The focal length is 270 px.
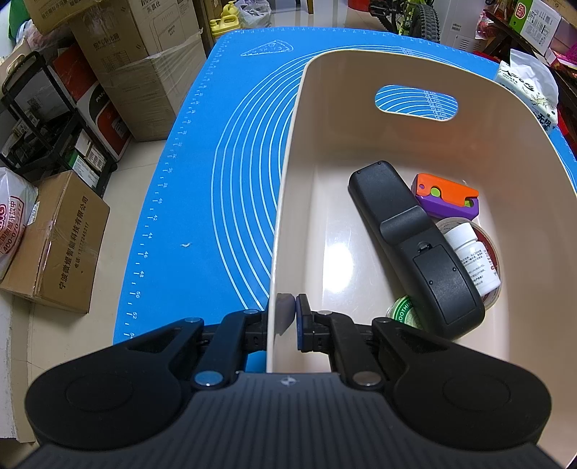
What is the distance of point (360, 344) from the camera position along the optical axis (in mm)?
76

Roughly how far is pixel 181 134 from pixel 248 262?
189 mm

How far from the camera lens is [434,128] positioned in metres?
0.213

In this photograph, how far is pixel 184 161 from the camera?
276 mm

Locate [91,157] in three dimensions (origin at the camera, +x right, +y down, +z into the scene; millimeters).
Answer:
(-716, -282, 749)

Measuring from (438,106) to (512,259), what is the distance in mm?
234

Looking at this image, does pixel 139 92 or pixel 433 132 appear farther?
pixel 139 92

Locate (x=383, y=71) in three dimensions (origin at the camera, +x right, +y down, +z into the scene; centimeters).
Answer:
(7.4, -13.0, 17.5)

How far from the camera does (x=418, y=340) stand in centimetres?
7.3

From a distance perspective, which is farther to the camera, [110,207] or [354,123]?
[110,207]

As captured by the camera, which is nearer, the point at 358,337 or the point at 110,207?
the point at 358,337

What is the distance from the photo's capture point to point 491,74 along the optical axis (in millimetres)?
350

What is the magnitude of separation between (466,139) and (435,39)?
44.3cm

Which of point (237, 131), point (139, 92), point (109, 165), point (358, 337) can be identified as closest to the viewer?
point (358, 337)

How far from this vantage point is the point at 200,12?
2.560 ft

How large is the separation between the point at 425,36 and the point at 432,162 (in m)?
0.457

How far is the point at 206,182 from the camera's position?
26.2 cm

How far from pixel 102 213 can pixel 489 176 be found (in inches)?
39.69

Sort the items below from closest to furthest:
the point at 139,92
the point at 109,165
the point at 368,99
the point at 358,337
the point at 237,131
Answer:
the point at 358,337 < the point at 368,99 < the point at 237,131 < the point at 139,92 < the point at 109,165

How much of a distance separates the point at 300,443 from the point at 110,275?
2.882 ft

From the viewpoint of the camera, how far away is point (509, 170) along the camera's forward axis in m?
0.181

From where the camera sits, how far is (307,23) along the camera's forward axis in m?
1.347

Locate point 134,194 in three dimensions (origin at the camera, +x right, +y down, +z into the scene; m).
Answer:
(-0.547, -0.145, 0.832)
